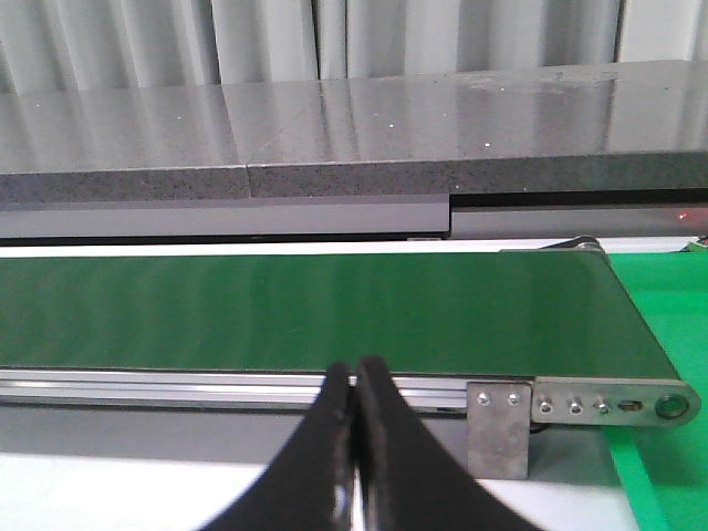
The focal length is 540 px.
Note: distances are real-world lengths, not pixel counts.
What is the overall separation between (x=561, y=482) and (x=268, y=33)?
1.111 m

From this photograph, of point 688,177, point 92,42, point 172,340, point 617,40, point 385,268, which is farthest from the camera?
point 92,42

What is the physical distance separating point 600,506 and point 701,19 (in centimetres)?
105.5

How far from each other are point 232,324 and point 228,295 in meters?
0.038

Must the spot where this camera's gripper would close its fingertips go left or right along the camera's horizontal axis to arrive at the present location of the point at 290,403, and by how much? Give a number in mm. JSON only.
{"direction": "left", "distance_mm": 38}

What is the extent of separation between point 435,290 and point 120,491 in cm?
23.6

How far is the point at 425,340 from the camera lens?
32.9 cm

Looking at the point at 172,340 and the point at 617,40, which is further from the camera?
the point at 617,40

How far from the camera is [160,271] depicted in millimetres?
437

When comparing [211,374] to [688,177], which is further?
[688,177]

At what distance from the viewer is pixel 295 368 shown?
1.031ft

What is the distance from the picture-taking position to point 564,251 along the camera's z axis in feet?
1.368

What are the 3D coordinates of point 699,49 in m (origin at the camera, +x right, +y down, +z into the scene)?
(0.665, -0.388, 1.045)

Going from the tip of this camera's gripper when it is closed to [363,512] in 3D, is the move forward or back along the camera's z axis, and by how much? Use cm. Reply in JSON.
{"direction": "back", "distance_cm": 2.2}

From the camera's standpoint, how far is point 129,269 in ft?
1.455

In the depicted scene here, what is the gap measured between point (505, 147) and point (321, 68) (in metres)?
0.726

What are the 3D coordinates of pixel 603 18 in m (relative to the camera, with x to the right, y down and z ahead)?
(0.490, -0.454, 1.064)

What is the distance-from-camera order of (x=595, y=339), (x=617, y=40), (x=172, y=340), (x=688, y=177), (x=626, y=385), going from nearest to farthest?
(x=626, y=385) → (x=595, y=339) → (x=172, y=340) → (x=688, y=177) → (x=617, y=40)

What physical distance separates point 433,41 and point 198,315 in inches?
37.98

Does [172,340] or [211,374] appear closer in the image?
[211,374]

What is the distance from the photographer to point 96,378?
33.0 cm

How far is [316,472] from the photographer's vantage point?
73 millimetres

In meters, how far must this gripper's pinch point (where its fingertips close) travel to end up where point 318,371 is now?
0.199

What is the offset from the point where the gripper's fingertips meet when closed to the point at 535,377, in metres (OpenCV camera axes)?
(0.095, 0.034, 0.174)

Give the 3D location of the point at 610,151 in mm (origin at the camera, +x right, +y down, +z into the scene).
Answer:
(260, -102, 550)

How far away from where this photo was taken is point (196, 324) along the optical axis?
36.3cm

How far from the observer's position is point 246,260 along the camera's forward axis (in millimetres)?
441
